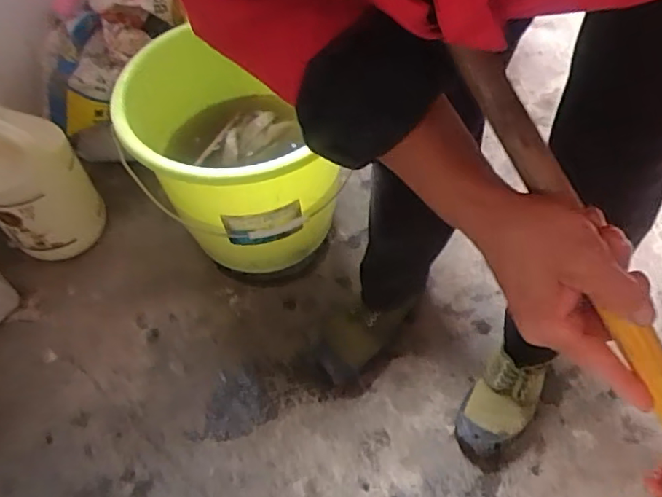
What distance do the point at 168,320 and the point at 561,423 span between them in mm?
655

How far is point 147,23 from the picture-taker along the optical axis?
96.6 cm

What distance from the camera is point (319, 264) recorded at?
101.1cm

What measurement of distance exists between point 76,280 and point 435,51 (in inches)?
35.45

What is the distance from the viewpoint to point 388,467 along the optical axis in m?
0.790

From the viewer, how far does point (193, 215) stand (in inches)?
32.22

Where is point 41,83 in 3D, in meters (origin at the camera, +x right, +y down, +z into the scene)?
(-0.517, -0.295, 0.969)

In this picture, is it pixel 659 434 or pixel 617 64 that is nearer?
pixel 617 64

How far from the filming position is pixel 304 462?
0.804m

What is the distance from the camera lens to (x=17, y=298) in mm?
999

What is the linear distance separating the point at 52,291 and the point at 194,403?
37.7 centimetres

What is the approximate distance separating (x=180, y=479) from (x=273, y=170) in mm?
472

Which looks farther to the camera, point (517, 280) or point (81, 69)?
point (81, 69)

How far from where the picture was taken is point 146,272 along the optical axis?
1019 millimetres

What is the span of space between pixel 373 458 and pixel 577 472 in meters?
0.290

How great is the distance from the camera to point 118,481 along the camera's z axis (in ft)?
2.638

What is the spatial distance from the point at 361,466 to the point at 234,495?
0.620 ft

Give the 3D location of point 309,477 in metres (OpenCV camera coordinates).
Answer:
(-0.032, 0.333, 0.792)

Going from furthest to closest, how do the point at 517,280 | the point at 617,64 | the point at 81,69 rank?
the point at 81,69 > the point at 617,64 > the point at 517,280

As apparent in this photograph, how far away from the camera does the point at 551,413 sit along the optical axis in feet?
2.735

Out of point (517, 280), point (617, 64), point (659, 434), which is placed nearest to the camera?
point (517, 280)

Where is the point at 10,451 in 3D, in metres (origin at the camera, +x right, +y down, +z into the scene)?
(-0.512, 0.324, 0.864)

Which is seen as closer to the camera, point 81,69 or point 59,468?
point 59,468
